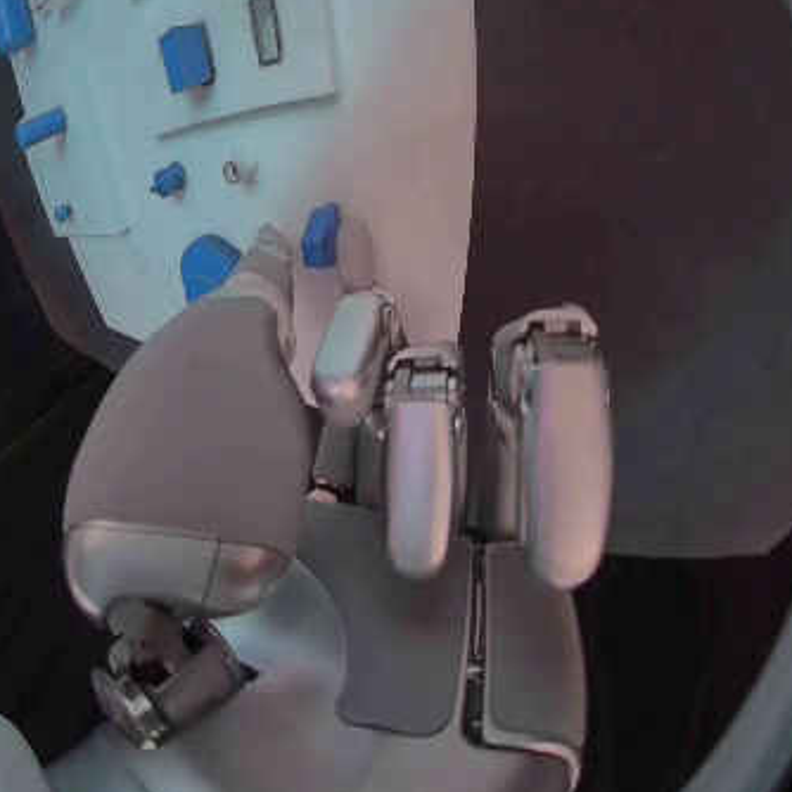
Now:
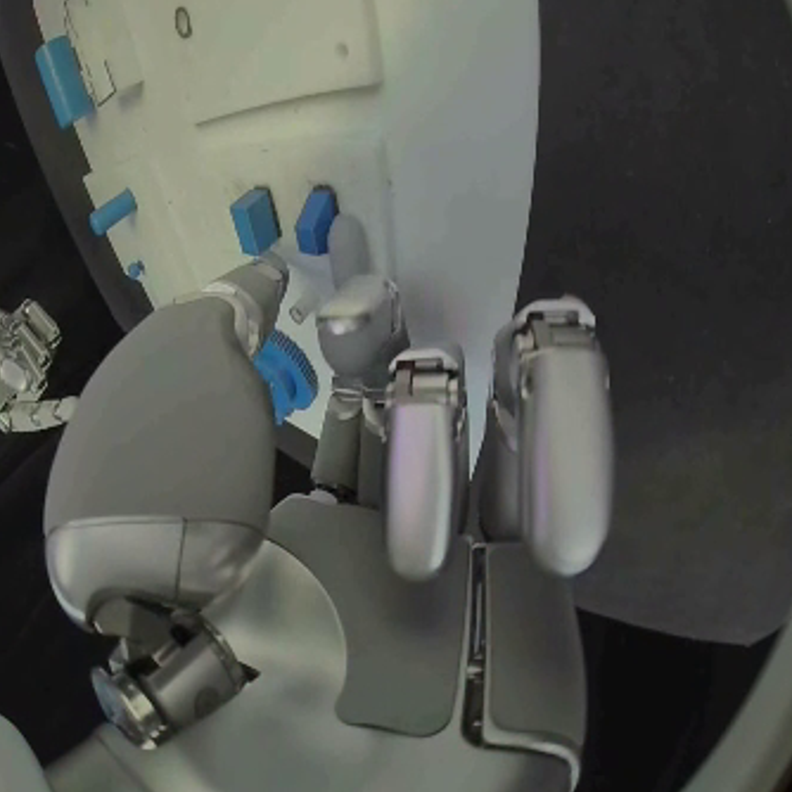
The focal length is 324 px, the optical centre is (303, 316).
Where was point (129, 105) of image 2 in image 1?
[69, 15]
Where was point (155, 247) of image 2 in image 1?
[84, 178]
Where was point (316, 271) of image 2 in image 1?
[254, 107]
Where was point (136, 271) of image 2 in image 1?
[63, 216]
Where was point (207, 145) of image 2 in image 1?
[143, 12]
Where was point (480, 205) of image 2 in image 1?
out of view
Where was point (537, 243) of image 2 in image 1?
[493, 4]
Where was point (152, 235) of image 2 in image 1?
[82, 162]
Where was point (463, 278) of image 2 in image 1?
[421, 65]
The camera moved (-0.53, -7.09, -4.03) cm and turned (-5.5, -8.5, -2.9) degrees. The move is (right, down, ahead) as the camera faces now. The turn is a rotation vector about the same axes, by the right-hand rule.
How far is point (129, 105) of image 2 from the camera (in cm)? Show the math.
In image 1: (69, 15)
Lens distortion: too large to triangulate
Depth ~ 19.5 cm
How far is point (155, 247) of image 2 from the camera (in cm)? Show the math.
In image 1: (84, 178)
Lens distortion: too large to triangulate
Depth ~ 27.4 cm
